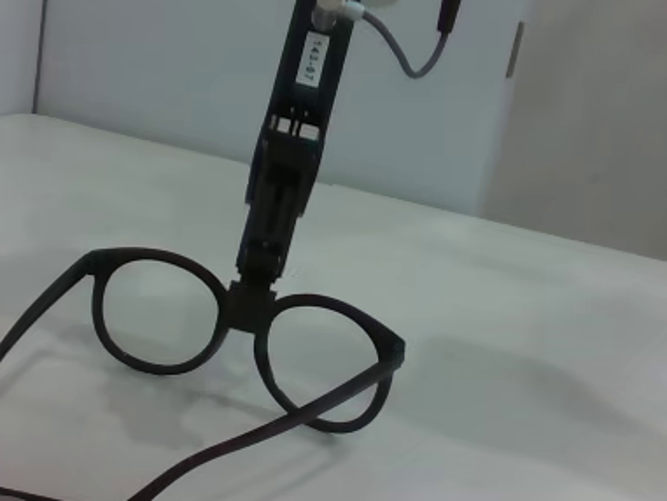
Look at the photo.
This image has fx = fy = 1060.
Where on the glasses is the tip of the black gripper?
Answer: The tip of the gripper is at the middle of the frame, between the two round rims.
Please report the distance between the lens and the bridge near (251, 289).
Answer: It's roughly 43.8 centimeters from the lens.
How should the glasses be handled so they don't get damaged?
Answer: Gently, without bending the arms.
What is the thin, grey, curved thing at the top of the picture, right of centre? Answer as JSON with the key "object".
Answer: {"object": "cable"}
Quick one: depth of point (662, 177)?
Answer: Approximately 178.6 centimeters.
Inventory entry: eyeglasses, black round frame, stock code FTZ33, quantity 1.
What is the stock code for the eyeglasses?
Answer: FTZ33
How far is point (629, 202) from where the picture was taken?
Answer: Roughly 180.0 centimeters.
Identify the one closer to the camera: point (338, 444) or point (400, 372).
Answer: That's point (338, 444).
